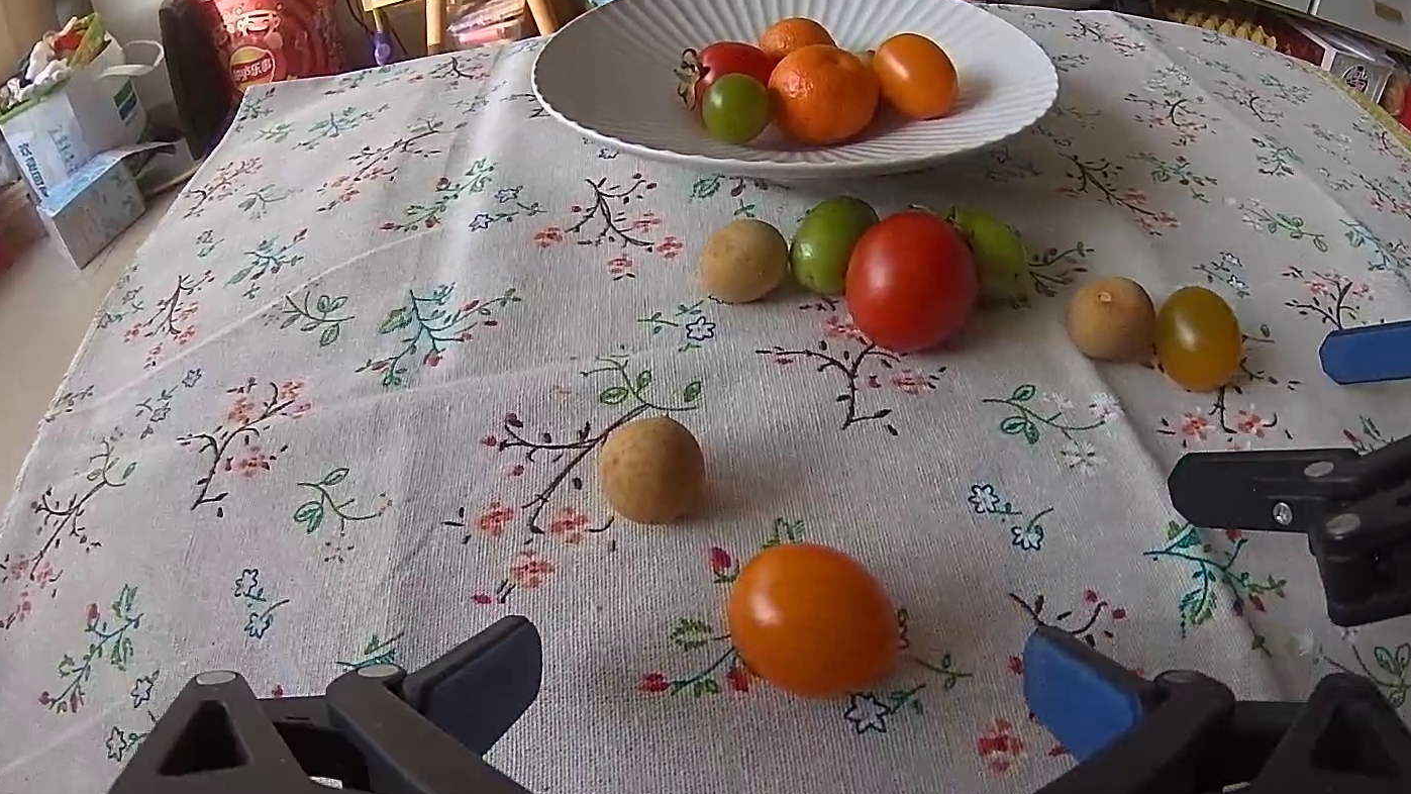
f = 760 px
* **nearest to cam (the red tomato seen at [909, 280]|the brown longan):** the brown longan
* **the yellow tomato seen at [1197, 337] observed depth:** 20 cm
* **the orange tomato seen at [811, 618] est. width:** 3 cm
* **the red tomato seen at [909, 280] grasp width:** 4 cm
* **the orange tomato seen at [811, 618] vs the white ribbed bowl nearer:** the orange tomato
